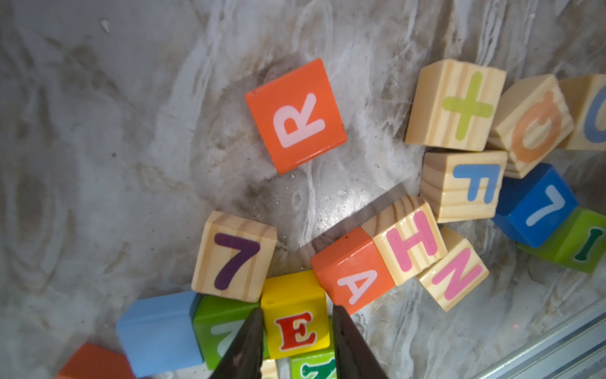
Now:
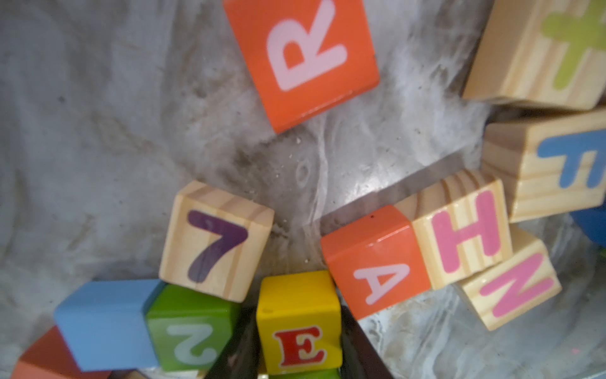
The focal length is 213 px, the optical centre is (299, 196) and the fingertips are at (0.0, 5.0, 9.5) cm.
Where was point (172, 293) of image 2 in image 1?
[208, 300]
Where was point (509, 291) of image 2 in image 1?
[453, 278]
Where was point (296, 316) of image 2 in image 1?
[291, 305]
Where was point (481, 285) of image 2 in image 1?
[432, 276]
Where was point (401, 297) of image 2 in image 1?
[375, 295]
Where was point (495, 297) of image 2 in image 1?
[444, 284]
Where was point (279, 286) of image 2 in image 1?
[278, 284]
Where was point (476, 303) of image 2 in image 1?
[431, 290]
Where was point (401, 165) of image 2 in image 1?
[368, 190]
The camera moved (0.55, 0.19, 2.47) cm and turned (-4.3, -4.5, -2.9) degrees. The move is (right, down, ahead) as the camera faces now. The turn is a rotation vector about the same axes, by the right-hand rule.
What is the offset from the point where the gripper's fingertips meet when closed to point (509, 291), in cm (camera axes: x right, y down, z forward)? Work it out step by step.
Match in image 1: (453, 278)
Lens distortion: small
Without the rotation = (453, 278) rotated by (4.3, 4.5, 2.9) degrees = (471, 273)
Parallax in x = 471 - 509 = -38 px
Pixels from centre = 471 - 299 = 172 px
Depth = (focal length * move right - pixels from centre * move ahead) / parallax = (213 * 0.55 - 172 * 2.47) / (-38) = (117.15 - 424.84) / (-38) = -307.69 / (-38) = 8.1 cm
Right of the camera ~ 8.0 cm
Down from the camera ~ 3.4 cm
Offset = (right, down, depth) - fingertips = (8.0, 3.4, 8.1) - (0.0, 5.0, 9.5) = (8.0, -1.6, -1.4) cm
Between the fingers? no
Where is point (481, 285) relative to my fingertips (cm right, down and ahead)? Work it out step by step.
Match in image 1: (432, 276)
Lens distortion: small
Without the rotation = (432, 276) rotated by (4.3, 4.5, 2.9) degrees = (448, 269)
Parallax in x = 448 - 481 = -33 px
Pixels from centre = 448 - 299 = 149 px
Depth = (focal length * move right - pixels from centre * move ahead) / parallax = (213 * 0.55 - 149 * 2.47) / (-33) = (117.15 - 368.03) / (-33) = -250.88 / (-33) = 7.6 cm
Right of the camera ~ 6.5 cm
Down from the camera ~ 2.9 cm
Offset = (right, down, depth) - fingertips = (6.5, 2.9, 7.6) - (0.0, 5.0, 9.5) = (6.5, -2.1, -1.9) cm
Between the fingers? no
